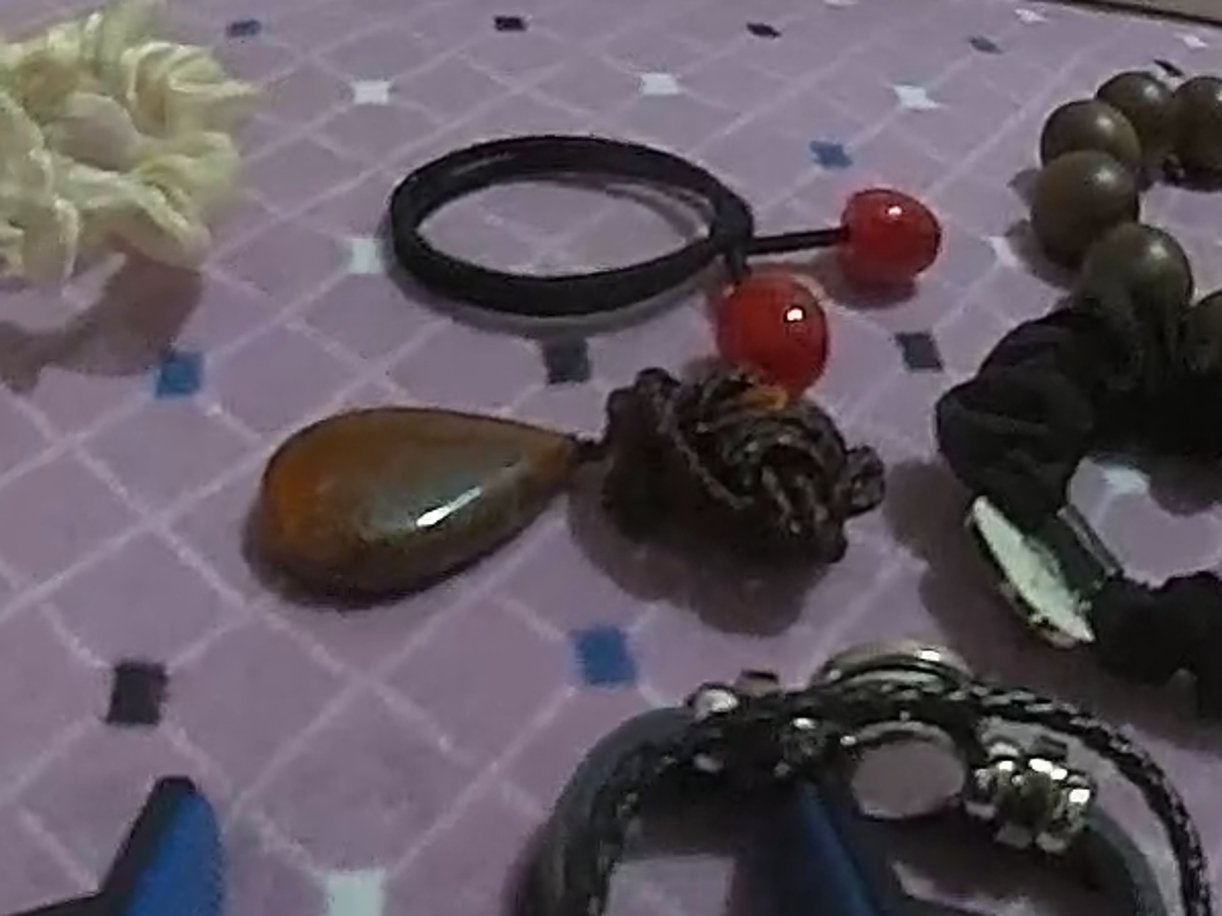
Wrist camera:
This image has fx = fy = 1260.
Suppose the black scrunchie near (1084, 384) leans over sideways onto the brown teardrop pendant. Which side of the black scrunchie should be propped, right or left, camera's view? Left
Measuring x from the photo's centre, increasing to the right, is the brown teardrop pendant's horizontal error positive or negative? Negative
